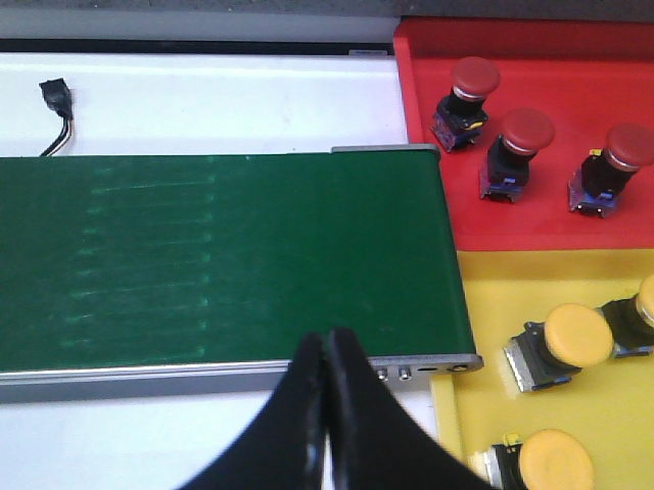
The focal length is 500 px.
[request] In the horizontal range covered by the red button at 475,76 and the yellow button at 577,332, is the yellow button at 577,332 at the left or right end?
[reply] right
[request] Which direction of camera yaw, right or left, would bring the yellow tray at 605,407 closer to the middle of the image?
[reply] right
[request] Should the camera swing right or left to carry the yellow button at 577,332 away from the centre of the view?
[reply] left
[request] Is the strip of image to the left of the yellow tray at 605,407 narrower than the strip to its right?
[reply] no
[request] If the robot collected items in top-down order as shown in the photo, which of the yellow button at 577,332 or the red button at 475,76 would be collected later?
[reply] the yellow button
